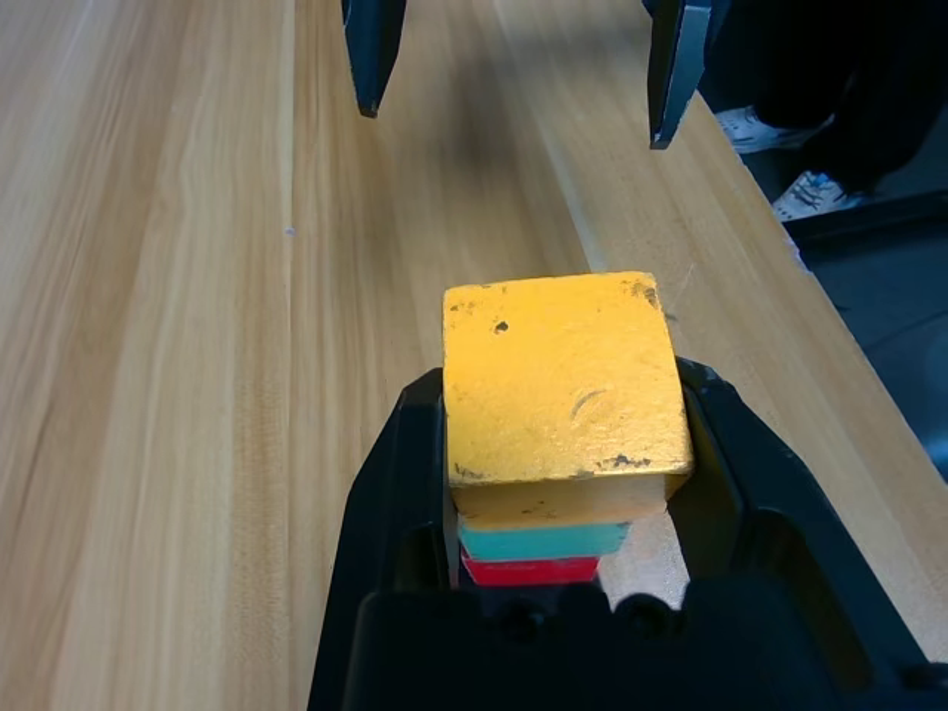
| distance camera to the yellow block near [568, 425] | 4 inches |
